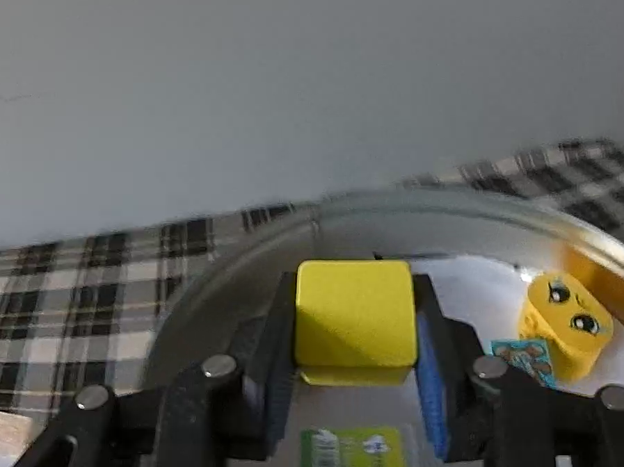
Prompt: Which side of the yellow face block at (567, 327) is the yellow cube at (353, 320) on, right or left?
Response: Left

Prompt: Which would be the incorrect pick if the instruction was 'take the one on the left in this view', the yellow cube at (353, 320) or the yellow face block at (567, 327)?
Response: The yellow face block

Prompt: Is the left half of the image free of the part of the checked cloth at (19, 296)?
Response: No

Prompt: Suppose the robot wants the small blue brick at (531, 355) dead centre in its view. Should it rotate the camera right or left?
Response: Right

